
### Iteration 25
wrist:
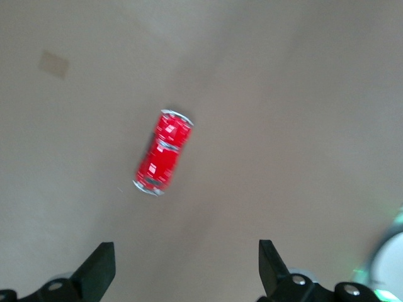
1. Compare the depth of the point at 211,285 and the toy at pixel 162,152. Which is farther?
point at 211,285
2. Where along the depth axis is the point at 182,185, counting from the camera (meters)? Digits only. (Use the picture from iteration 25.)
0.360
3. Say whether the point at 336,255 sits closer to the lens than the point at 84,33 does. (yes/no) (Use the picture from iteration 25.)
no

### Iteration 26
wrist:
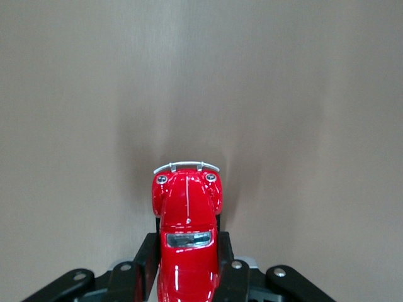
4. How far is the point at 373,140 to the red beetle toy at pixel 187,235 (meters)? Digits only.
0.147
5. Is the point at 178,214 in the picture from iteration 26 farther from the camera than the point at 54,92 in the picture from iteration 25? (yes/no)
no
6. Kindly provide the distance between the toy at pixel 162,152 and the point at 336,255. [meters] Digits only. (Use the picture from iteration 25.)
0.395
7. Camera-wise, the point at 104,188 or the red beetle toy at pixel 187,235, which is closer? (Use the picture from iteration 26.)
red beetle toy at pixel 187,235
